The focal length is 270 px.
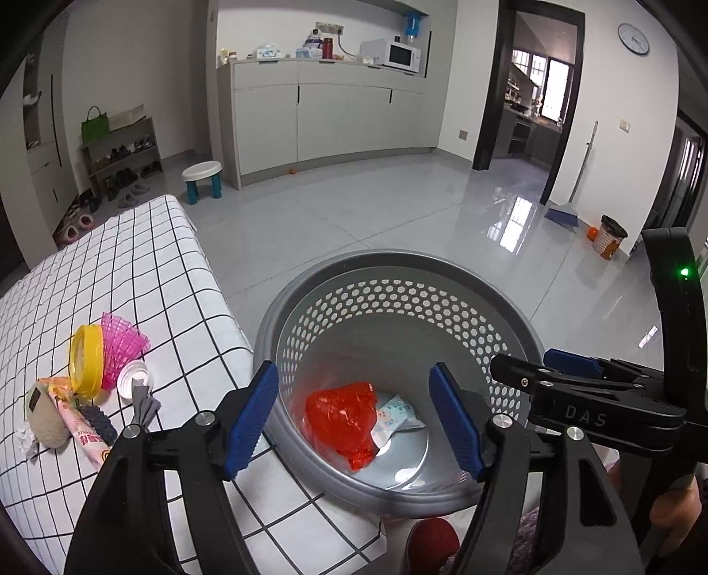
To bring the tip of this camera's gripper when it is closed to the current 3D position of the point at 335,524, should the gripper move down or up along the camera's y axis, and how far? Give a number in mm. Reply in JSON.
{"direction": "down", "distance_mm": 110}

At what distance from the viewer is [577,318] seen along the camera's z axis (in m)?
0.90

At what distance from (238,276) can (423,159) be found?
2.07m

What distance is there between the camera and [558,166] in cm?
160.2

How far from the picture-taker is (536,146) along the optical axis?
345.1 cm

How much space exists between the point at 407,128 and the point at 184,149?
2.29 meters

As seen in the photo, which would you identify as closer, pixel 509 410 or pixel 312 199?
pixel 509 410

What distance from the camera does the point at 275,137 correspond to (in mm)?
1442

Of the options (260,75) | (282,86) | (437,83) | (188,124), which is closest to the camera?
(260,75)

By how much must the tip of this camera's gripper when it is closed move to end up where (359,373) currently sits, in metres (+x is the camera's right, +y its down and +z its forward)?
(0.008, 0.077, 0.252)

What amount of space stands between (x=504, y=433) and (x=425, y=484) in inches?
14.36

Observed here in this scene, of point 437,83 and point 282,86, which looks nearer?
point 282,86

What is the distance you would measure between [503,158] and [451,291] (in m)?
3.96

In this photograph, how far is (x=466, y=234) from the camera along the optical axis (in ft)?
4.19

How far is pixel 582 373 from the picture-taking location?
0.15 m

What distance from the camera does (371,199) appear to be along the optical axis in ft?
4.81

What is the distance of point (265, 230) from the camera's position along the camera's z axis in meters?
1.18

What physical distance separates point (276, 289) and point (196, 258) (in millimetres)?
611

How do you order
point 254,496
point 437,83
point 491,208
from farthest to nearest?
point 437,83, point 491,208, point 254,496

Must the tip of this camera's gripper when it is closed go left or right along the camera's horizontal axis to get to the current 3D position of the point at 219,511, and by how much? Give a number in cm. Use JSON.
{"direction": "left", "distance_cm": 3.0}

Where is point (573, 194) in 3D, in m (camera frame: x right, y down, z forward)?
(1.741, -0.809, 1.515)

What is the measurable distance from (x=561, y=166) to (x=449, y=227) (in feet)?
4.90

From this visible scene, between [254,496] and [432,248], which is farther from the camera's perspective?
[432,248]

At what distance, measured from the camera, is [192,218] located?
4.164 ft

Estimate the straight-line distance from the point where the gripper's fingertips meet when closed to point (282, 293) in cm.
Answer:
13.0

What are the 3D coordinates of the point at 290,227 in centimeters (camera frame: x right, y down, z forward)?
(-29.2, -31.7, 120.3)

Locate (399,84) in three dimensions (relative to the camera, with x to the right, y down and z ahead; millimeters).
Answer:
(363, -1712, 1678)
